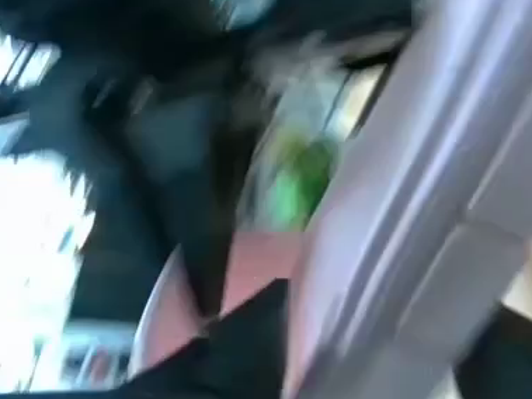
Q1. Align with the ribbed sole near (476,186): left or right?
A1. Right.

